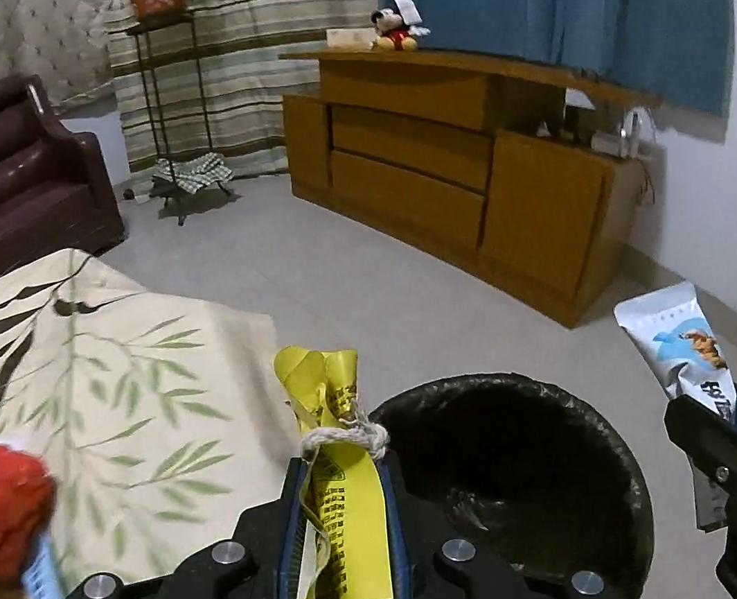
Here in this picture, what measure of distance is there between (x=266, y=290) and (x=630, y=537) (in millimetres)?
1232

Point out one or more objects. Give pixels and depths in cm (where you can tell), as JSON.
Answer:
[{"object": "yellow wrapper", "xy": [346, 510], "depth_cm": 9.2}, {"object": "table", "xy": [114, 385], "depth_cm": 19.6}, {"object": "sachet", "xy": [675, 344], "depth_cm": 13.0}, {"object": "plant stand", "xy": [156, 107], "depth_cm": 172.5}, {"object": "wooden cabinet", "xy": [460, 177], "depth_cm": 121.1}, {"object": "black-lined trash bin", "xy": [599, 566]}]

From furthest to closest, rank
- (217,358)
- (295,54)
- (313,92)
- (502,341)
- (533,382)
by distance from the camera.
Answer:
(313,92) > (295,54) > (502,341) > (533,382) > (217,358)

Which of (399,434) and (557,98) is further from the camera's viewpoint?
(557,98)

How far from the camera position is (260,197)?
6.396 ft

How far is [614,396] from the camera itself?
0.948 metres

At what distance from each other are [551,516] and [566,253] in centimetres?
88.2

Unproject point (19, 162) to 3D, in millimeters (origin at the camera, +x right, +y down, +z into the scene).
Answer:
(-1612, -739, 1440)

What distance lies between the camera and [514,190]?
42.85 inches

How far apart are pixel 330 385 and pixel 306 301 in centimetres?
116.7

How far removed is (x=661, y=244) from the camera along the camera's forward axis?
4.226 feet

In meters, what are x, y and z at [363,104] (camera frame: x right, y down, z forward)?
(-0.007, -0.654, 1.317)

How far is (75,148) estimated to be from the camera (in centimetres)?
139.4

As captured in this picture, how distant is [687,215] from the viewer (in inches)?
46.01

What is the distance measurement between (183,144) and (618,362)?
2017 millimetres

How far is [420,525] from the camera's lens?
0.082 m

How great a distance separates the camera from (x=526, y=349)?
108.8 centimetres

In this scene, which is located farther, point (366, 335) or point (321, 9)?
point (321, 9)
